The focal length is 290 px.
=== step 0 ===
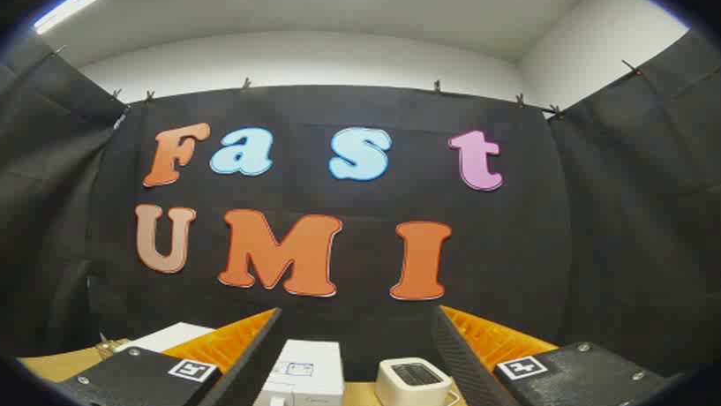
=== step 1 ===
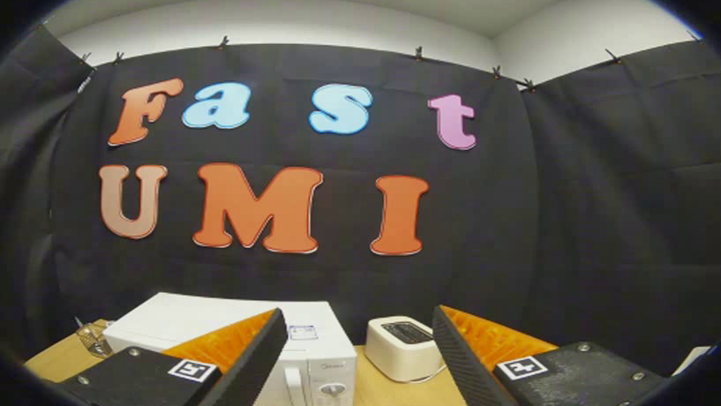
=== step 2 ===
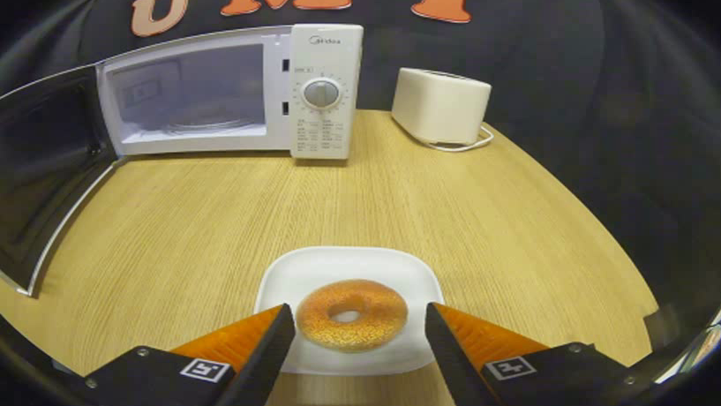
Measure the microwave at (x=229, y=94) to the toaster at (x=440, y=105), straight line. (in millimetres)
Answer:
They're about 328 millimeters apart.
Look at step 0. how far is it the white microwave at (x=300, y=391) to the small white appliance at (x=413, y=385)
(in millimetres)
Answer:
I get 297 millimeters.
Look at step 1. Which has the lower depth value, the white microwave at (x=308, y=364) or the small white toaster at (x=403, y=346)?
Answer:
the white microwave
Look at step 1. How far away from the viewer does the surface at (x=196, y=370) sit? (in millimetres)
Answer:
Somewhere near 67 millimeters.
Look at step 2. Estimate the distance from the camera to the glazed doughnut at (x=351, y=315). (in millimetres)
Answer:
Roughly 182 millimeters.
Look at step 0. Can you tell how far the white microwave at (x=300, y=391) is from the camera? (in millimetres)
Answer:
341 millimeters from the camera.
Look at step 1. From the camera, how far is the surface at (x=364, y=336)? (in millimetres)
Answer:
About 808 millimeters from the camera.
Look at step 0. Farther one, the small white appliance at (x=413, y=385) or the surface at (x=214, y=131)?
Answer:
The surface at (x=214, y=131) is the farther one.
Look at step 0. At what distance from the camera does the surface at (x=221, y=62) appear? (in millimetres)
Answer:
I'd estimate 1329 millimeters.
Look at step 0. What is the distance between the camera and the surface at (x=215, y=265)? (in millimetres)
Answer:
Around 805 millimeters.
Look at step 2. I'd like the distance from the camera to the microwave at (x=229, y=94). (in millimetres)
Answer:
Maybe 374 millimeters.
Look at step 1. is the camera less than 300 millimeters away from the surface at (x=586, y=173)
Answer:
no
